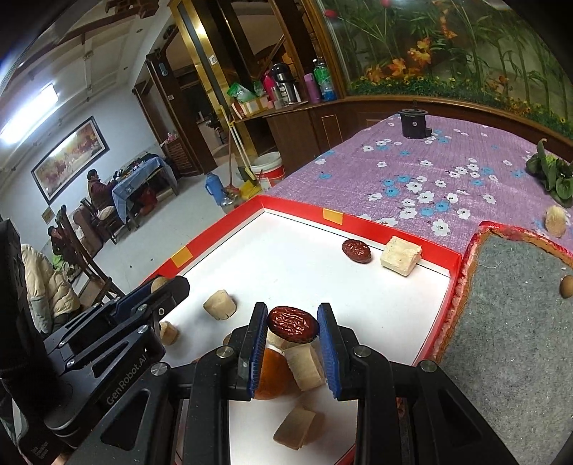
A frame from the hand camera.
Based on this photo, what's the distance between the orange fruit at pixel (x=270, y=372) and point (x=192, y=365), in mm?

approx. 52 millimetres

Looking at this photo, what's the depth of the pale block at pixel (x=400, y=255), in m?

approx. 0.159 metres

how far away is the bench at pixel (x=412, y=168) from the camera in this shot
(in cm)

approx. 28.9 centimetres

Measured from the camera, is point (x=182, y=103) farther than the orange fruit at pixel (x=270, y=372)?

yes

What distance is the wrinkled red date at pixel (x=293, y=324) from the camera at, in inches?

approx. 4.4 inches

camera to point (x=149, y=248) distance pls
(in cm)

approx. 217.4 centimetres

